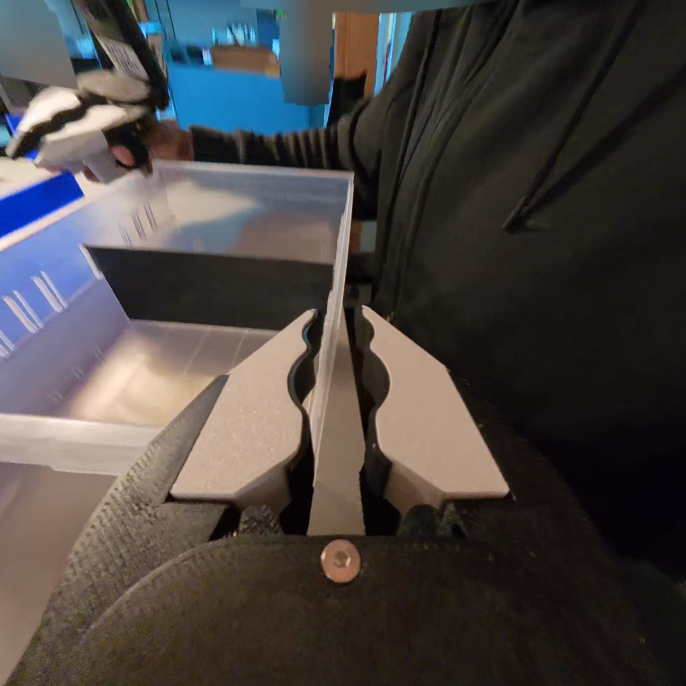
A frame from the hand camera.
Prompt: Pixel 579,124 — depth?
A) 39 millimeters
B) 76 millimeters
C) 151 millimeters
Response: C)

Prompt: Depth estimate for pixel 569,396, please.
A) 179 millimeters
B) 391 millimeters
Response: A)

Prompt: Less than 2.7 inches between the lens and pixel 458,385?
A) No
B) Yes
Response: A)

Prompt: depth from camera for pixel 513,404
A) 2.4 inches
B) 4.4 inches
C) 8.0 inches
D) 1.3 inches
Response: C)

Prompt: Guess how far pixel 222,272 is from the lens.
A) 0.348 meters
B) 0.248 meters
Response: B)

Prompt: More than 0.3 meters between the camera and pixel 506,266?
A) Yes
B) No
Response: B)

